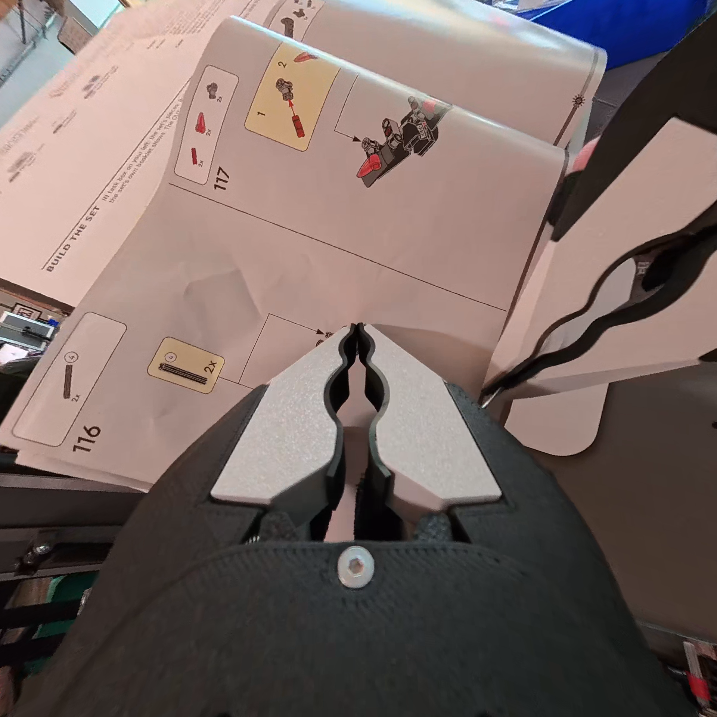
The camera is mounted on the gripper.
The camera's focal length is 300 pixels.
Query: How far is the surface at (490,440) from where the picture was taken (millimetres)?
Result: 76 millimetres.
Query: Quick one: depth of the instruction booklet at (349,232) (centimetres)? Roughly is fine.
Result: 15 centimetres.
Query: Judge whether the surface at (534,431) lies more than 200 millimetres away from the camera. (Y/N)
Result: Y.
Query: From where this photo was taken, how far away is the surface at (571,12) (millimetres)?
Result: 382 millimetres.
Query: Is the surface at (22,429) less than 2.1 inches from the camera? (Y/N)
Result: N.
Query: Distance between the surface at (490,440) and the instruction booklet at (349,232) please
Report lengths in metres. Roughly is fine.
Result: 0.11 metres.
